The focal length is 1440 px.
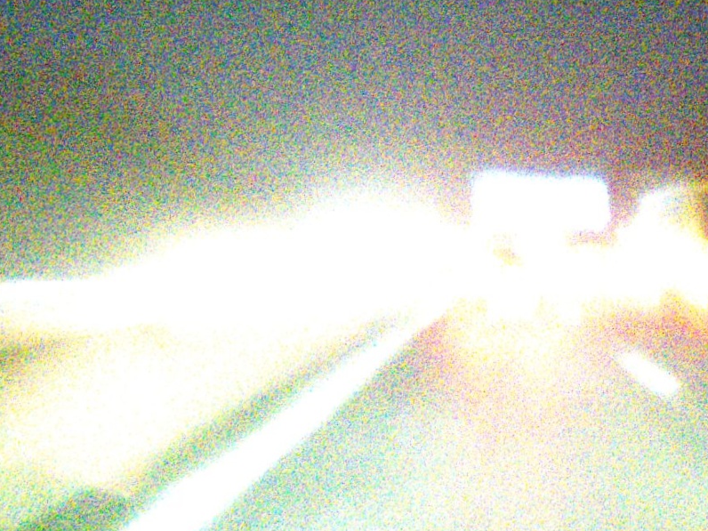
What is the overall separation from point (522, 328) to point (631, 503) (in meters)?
19.8

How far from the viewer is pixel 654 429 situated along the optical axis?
12430mm

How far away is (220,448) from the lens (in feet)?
37.5

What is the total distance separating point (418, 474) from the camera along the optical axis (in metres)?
10.2

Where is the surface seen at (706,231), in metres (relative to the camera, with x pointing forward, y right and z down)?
(46.65, 11.65, -1.07)

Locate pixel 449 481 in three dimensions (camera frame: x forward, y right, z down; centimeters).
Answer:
(981, 65, 141)

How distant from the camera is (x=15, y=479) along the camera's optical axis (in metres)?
8.56

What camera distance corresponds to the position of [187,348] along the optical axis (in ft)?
44.1

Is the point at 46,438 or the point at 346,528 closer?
the point at 346,528

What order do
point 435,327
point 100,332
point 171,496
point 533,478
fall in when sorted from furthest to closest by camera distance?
1. point 435,327
2. point 100,332
3. point 533,478
4. point 171,496

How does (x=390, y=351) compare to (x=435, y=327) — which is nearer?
(x=390, y=351)

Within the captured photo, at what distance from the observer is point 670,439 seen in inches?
471

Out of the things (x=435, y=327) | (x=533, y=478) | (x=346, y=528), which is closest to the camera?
(x=346, y=528)

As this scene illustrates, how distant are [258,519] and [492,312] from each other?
803 inches

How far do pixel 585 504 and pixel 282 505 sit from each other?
1.86 metres

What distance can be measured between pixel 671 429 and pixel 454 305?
53.5 ft

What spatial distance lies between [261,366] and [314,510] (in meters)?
8.50

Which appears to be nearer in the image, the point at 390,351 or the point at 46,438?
the point at 46,438

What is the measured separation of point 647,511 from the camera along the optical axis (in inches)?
331

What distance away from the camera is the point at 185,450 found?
37.8ft

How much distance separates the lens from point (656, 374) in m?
18.9

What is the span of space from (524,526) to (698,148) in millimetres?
40224

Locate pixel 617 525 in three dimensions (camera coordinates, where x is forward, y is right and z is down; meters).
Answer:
(8.05, 1.49, 1.41)
